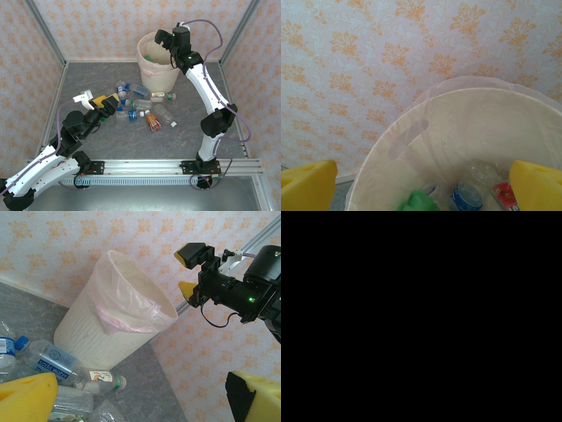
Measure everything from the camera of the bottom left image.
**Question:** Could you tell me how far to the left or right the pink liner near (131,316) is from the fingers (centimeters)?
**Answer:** 1.9 to the left

